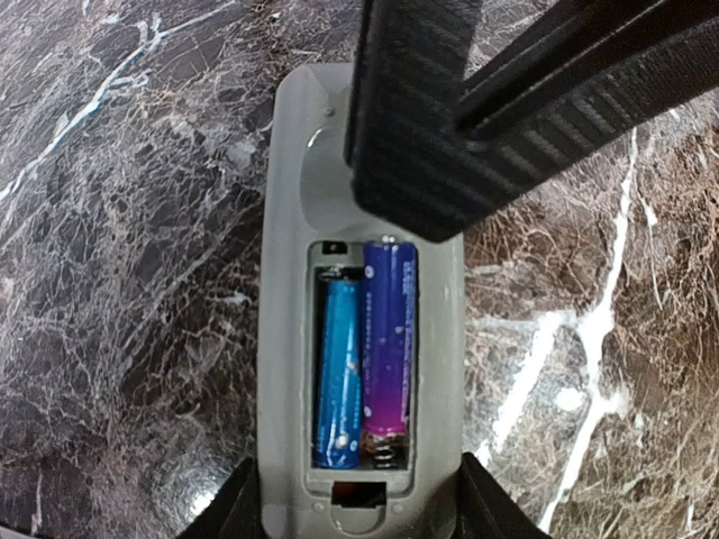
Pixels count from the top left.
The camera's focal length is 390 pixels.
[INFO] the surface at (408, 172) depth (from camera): 2 inches
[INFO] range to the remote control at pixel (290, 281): 3 inches
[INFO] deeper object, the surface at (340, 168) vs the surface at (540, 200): The surface at (540, 200)
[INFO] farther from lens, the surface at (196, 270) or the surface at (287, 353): The surface at (196, 270)
